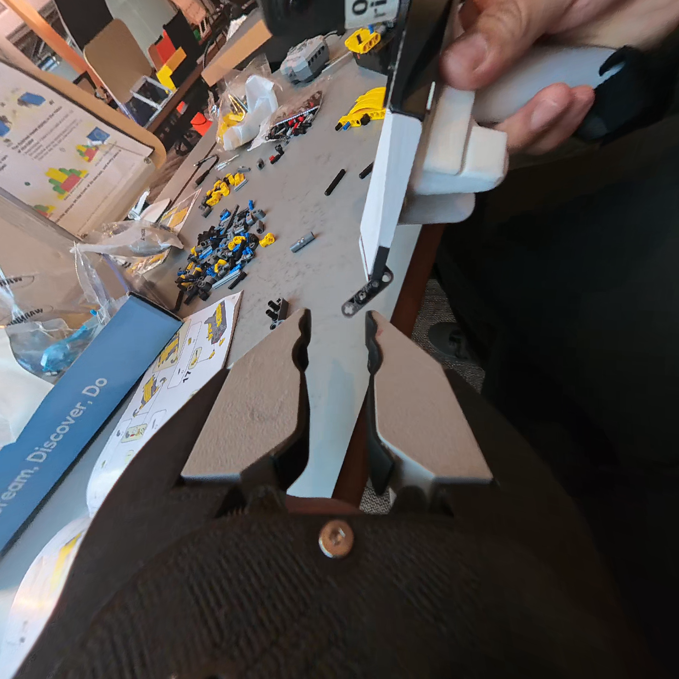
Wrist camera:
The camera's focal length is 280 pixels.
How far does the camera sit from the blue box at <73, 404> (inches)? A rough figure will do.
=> 10 inches
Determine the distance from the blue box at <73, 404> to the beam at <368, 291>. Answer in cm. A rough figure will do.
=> 30 centimeters
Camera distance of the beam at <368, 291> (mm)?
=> 136 millimeters
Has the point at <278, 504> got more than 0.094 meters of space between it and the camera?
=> No
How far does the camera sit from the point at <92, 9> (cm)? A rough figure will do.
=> 135 centimeters
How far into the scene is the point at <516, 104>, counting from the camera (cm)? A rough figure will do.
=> 14 centimeters
